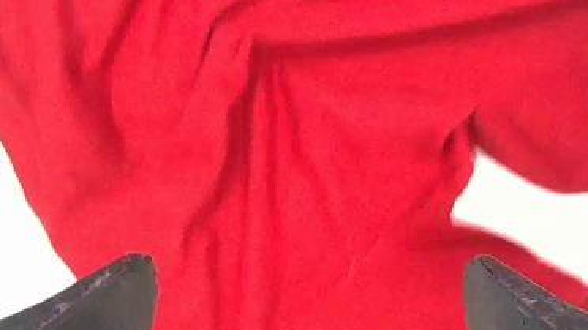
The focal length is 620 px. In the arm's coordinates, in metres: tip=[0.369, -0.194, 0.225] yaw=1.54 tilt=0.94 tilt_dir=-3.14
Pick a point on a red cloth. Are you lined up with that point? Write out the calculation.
Red cloth: pixel (242, 35)
Where the gripper would land, going straight down: (343, 245)
Offset right in the image ≈ -0.054 m
Offset up in the image ≈ 0.118 m
Image right, in the arm's axes = (cos(yaw), sin(yaw)) = (cos(1.54), sin(1.54)) = (0.031, 1.000)
Image up, in the arm's axes = (-sin(yaw), cos(yaw)) = (-1.000, 0.031)
Move = offset right × image right + offset up × image up = -0.054 × (0.031, 1.000) + 0.118 × (-1.000, 0.031) = (-0.120, -0.050) m
New position = tip + move = (0.369, -0.194) + (-0.120, -0.050) = (0.249, -0.244) m
Length of the move = √((-0.120)² + (-0.050)²) = 0.130 m
Lined up (within 0.02 m)? 0.130 ≥ 0.02, so no
